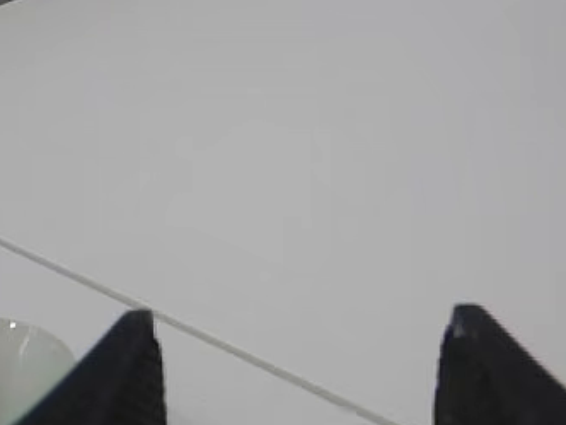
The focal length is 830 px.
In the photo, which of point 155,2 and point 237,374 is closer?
point 237,374

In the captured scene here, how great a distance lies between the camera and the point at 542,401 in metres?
0.091

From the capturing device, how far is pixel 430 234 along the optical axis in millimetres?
478

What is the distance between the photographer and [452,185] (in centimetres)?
52.0

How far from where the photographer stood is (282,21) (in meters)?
0.754

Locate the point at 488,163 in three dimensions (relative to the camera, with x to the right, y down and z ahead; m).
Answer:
(0.134, -0.032, 0.543)

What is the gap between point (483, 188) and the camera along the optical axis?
516 millimetres

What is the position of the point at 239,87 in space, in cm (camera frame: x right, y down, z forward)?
(-3.3, -9.5, 63.7)

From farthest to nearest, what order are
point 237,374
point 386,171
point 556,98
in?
point 556,98, point 386,171, point 237,374

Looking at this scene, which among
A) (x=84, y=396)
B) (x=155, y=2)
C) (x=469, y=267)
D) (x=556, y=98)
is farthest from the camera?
(x=155, y=2)

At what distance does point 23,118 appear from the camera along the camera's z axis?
0.596 metres

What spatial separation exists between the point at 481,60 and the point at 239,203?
28.1 cm

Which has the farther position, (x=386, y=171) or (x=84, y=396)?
(x=386, y=171)

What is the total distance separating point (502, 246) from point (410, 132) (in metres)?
0.136

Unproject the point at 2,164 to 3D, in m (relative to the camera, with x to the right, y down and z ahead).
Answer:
(-0.180, -0.031, 0.545)

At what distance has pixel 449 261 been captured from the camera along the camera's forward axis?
457 mm

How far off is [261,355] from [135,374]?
302 mm

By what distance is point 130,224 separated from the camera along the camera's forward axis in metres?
0.489

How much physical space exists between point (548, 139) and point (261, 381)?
0.293 m

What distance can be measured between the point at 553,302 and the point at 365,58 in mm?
314

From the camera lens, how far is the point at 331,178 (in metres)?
0.529

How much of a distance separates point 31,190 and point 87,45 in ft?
0.742

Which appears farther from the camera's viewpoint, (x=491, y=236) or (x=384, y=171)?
(x=384, y=171)
